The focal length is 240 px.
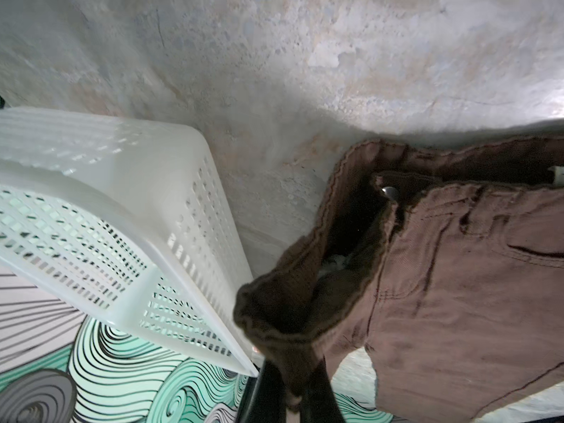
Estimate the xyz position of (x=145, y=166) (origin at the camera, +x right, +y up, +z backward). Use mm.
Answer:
(-75, 24, -135)

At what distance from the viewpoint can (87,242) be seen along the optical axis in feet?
1.080

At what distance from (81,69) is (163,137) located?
0.094m

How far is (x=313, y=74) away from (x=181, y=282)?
133 mm

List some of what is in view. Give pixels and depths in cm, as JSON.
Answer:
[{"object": "basket", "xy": [120, 219], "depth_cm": 10.1}]

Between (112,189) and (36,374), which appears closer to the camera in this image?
(112,189)

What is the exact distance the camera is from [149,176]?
0.432ft

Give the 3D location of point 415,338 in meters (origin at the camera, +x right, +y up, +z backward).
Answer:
(0.179, -0.159, -0.312)

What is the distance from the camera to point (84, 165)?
0.409ft

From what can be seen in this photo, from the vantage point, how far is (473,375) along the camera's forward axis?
1.161 ft

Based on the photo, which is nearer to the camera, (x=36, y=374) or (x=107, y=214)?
(x=107, y=214)

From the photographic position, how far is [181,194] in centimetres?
14.8

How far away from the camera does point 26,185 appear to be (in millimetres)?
99

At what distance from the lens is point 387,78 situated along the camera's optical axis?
0.127 meters

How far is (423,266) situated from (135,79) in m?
0.268

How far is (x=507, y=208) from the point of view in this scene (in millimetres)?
141

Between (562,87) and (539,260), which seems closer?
(562,87)

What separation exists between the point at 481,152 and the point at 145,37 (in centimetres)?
21.6
